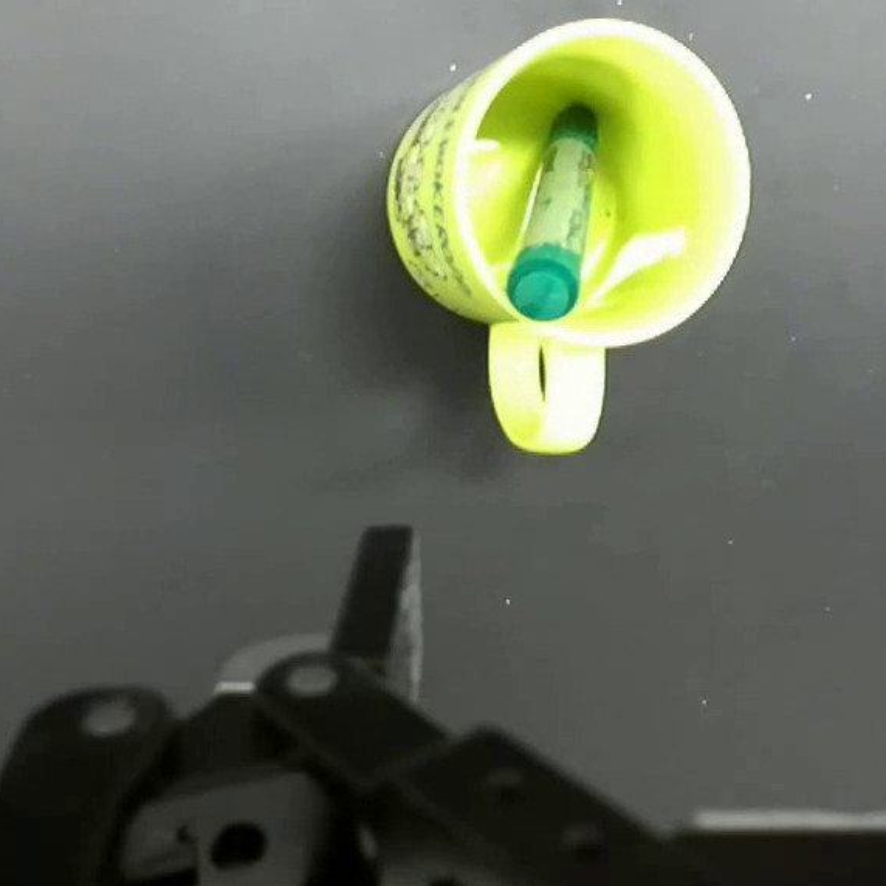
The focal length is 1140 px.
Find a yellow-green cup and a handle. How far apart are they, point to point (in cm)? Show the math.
Yellow-green cup: pixel (604, 64), depth ≈ 32.8 cm
Handle: pixel (549, 374), depth ≈ 32.7 cm
Offset in the image plane ≈ 9.1 cm
Depth offset = 32.8 - 32.7 = 0.1 cm
Total distance = sqrt(offset in the image plane^2 + depth offset^2) = sqrt(9.1^2 + 0.1^2) = 9.1 cm
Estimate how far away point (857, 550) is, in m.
0.464
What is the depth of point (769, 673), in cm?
46.0
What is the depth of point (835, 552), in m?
0.461
